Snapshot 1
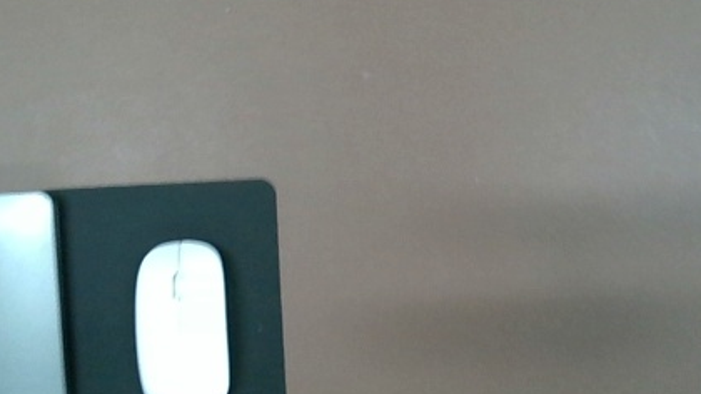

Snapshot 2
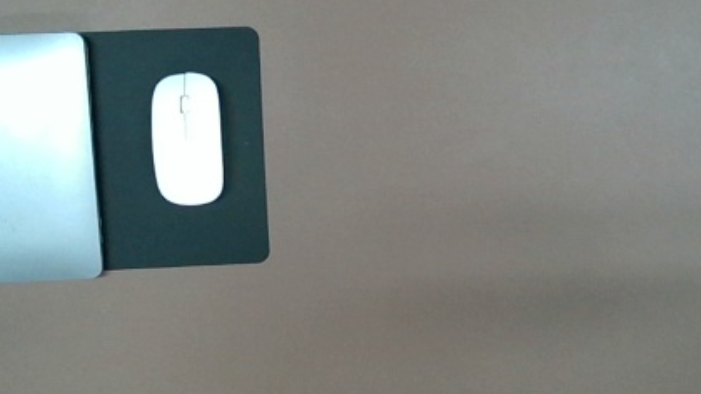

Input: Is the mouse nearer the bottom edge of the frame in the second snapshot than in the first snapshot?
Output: no
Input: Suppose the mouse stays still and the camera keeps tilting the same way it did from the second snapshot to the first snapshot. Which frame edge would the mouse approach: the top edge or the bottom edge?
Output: the bottom edge
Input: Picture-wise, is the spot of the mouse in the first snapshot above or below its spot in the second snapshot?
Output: below
